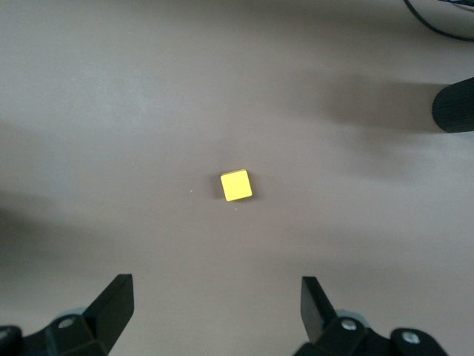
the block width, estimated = 5 centimetres.
